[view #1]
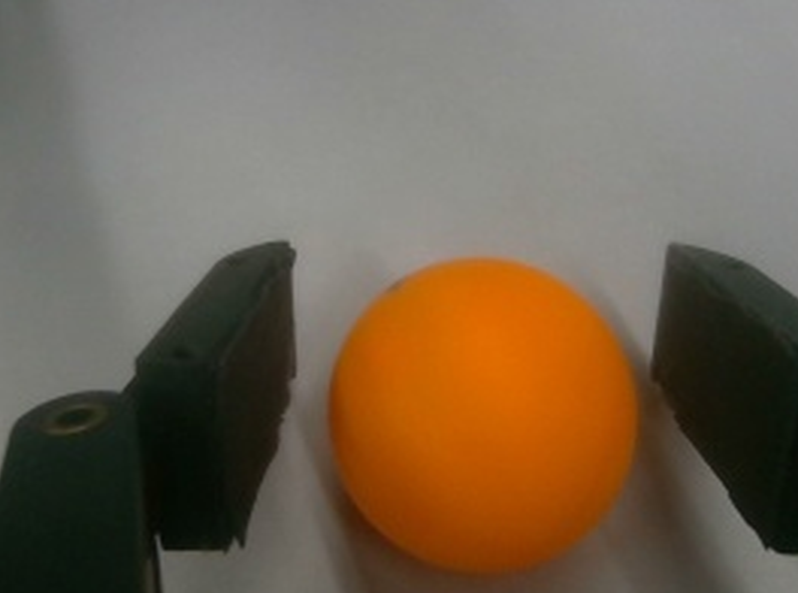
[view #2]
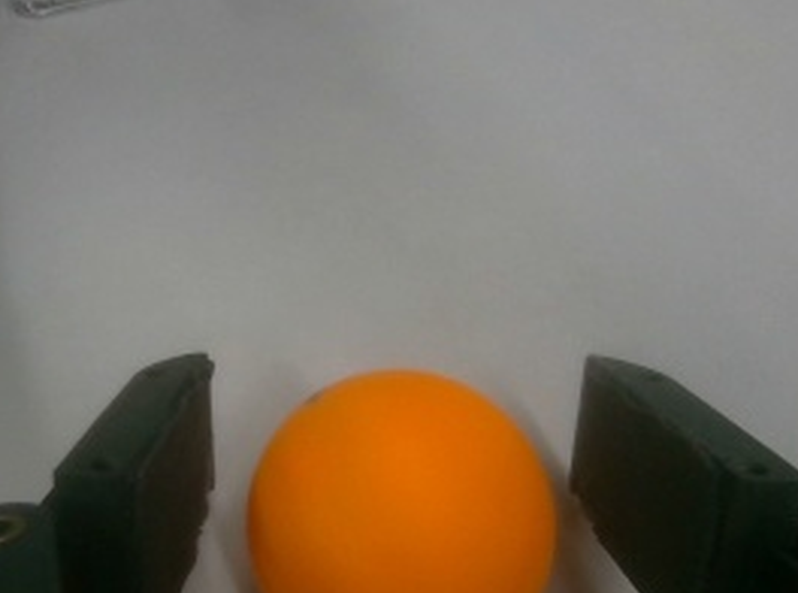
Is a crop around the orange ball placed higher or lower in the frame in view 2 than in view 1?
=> lower
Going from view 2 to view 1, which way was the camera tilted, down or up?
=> down
